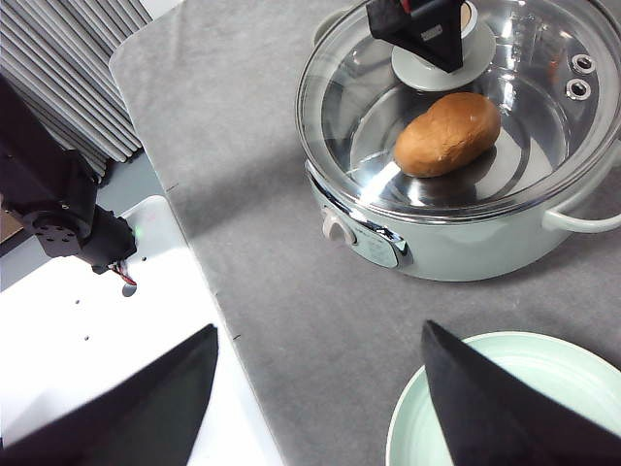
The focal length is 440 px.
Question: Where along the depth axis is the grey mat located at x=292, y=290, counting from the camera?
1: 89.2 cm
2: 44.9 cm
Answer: 2

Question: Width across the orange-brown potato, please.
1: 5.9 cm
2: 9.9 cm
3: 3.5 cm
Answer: 1

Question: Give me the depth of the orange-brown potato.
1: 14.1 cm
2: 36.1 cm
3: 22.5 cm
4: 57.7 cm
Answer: 2

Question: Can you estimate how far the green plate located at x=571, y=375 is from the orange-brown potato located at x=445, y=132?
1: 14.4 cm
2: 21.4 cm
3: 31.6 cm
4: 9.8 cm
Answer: 2

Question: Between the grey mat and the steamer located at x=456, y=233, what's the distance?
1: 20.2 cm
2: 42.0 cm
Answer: 1

